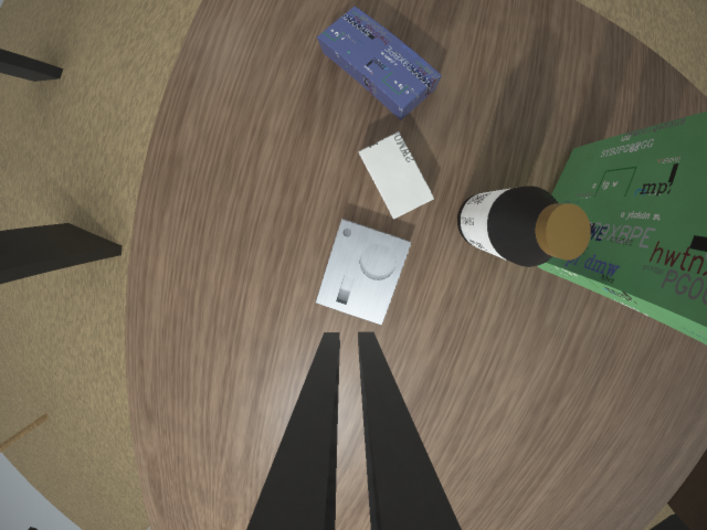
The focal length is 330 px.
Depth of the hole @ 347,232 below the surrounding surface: 6 millimetres
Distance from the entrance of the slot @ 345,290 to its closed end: 11 millimetres
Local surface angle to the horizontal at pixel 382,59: 0°
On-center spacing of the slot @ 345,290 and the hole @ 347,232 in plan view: 56 millimetres
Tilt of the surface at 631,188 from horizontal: 90°
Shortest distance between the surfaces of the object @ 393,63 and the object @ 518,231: 101 millimetres
